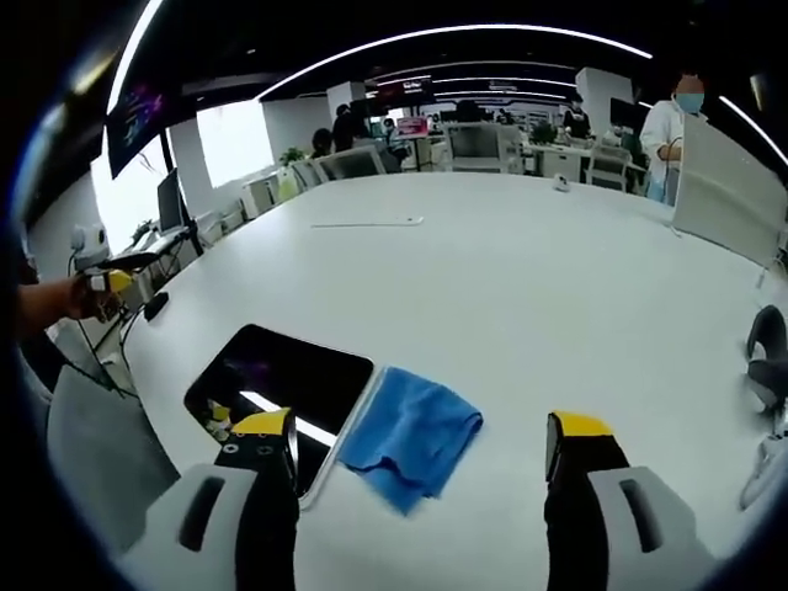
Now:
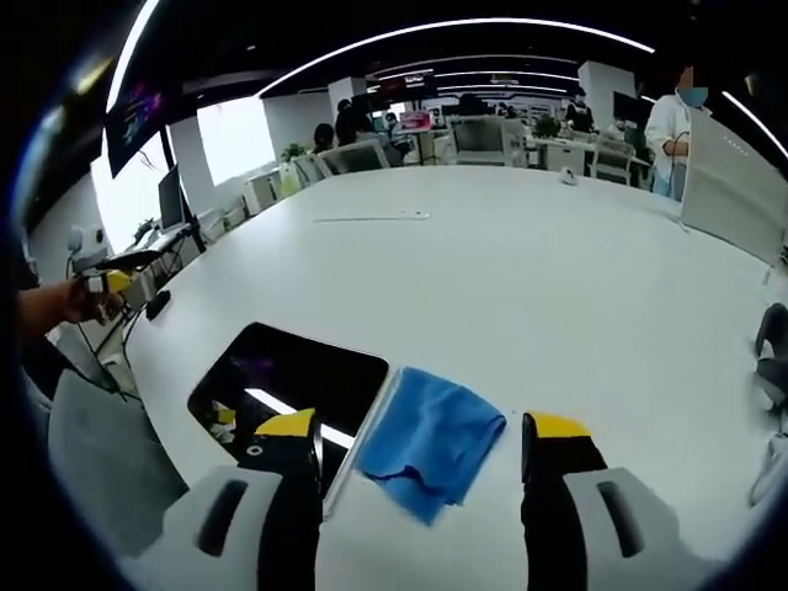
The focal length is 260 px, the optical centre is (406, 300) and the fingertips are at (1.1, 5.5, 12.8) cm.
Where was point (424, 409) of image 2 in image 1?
[404, 407]
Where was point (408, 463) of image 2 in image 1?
[385, 455]
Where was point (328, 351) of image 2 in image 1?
[319, 352]
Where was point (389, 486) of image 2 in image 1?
[369, 477]
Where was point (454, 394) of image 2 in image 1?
[434, 393]
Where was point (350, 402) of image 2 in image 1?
[337, 400]
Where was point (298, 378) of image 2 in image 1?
[290, 379]
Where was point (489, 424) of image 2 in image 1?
[465, 421]
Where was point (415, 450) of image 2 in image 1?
[394, 444]
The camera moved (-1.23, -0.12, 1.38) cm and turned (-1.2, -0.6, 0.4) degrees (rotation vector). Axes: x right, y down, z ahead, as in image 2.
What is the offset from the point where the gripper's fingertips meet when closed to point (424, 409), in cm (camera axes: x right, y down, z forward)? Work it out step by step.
Same point in image 1: (404, 407)
Lens distortion: small
Corrected for the turn = (404, 407) rotated by (1.2, 0.6, -0.4) degrees = (407, 401)
Disparity in x = 407 - 424 = -17 px
Pixels from centre = 407 - 406 = 1 px
Depth = (focal length · move right - pixels from centre · move ahead) / disparity = (260 · (-1.23) - 1 · 1.38) / (-17) = (-319.8 - 1.38) / (-17) = -321.18 / (-17) = 18.9 cm
Right of the camera ≈ 1.4 cm
Down from the camera ≈ 8.4 cm
Offset = (right, down, depth) - fingertips = (1.4, 8.4, 18.9) - (1.1, 5.5, 12.8) = (0.3, 2.9, 6.1) cm
Is that point where the fingertips would close? no
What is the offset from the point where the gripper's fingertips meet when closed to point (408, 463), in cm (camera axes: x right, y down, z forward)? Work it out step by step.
Same point in image 1: (385, 455)
Lens distortion: too large to triangulate
Estimated depth ≈ 14.1 cm
Right of the camera ≈ 0.1 cm
Down from the camera ≈ 10.3 cm
Offset = (right, down, depth) - fingertips = (0.1, 10.3, 14.1) - (1.1, 5.5, 12.8) = (-1.0, 4.8, 1.3) cm
Is that point where the fingertips would close? no
